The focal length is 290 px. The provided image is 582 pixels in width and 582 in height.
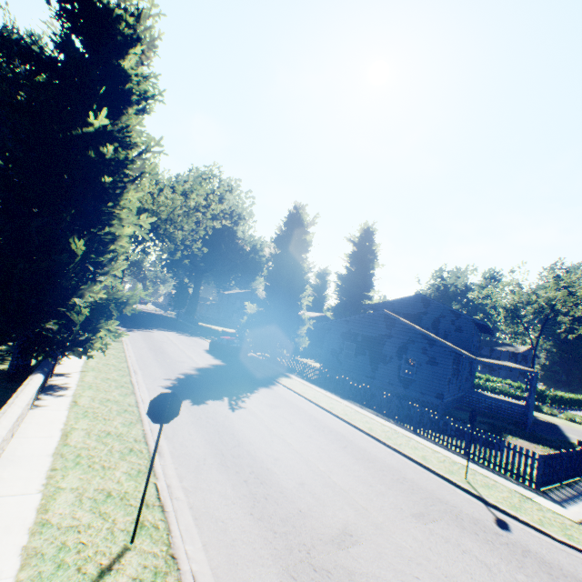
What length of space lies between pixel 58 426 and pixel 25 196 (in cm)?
812

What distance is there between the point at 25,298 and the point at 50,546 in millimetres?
8152

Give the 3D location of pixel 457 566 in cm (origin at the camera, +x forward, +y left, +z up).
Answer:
(573, -328, -543)

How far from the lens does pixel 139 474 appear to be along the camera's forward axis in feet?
20.7

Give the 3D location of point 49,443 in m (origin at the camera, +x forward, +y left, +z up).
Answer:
(6.75, 5.60, -3.53)

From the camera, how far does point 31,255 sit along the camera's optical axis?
10367 millimetres

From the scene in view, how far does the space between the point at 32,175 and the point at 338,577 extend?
14709 millimetres

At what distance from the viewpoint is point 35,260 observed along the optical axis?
10922mm

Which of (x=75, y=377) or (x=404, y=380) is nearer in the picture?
(x=75, y=377)

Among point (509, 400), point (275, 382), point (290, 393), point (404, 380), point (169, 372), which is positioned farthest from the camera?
point (509, 400)

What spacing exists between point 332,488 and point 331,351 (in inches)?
734

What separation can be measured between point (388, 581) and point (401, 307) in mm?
30300

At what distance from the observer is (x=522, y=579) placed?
18.9 ft

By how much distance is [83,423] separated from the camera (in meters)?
8.01

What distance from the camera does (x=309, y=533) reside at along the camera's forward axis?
5785 millimetres

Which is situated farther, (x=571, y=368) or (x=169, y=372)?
(x=571, y=368)

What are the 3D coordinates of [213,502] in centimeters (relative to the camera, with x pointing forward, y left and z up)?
(610, 163, -443)

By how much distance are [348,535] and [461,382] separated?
84.3 ft

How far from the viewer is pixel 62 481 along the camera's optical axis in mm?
5586

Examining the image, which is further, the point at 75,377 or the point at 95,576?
the point at 75,377

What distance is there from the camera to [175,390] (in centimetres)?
1298

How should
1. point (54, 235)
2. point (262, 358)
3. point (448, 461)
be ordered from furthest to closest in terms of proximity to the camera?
point (262, 358), point (448, 461), point (54, 235)

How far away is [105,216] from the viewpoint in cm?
1132
